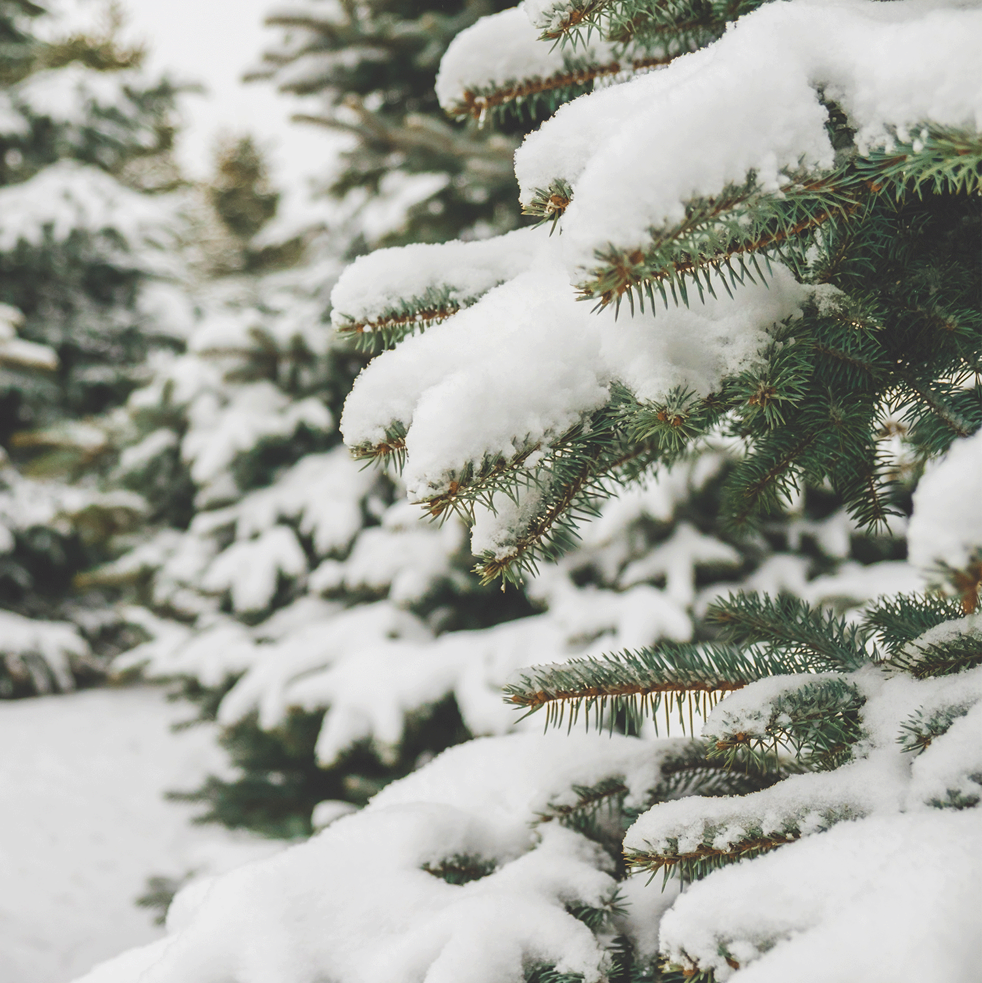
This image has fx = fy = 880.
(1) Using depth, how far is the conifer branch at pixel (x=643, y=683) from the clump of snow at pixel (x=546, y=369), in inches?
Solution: 8.9 inches
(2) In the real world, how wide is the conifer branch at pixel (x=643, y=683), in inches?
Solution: 2.0 inches
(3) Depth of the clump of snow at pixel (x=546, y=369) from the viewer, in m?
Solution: 0.547 meters
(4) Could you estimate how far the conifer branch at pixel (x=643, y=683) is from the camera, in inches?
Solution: 23.7 inches
